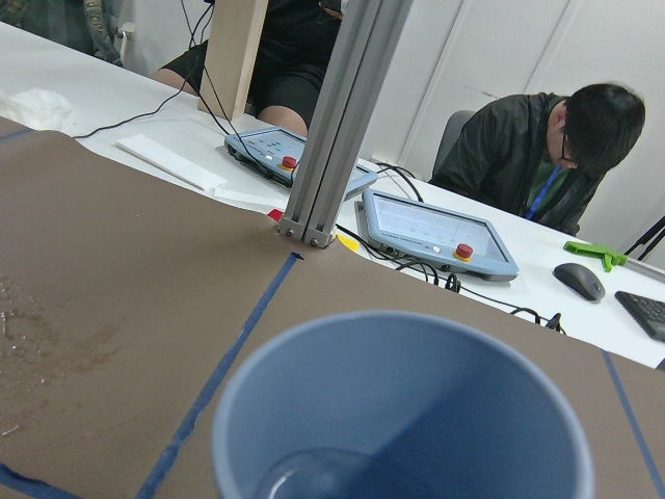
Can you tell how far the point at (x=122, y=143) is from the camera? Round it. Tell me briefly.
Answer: Maybe 91 cm.
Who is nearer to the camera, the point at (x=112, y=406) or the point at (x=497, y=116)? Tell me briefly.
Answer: Looks like the point at (x=112, y=406).
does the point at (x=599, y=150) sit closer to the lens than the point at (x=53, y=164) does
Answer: no
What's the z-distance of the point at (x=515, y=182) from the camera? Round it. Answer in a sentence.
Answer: It's about 140 cm away.
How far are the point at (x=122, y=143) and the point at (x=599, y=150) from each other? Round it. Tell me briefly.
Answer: Around 112 cm.
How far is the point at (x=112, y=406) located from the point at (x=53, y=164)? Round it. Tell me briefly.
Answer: 37 cm
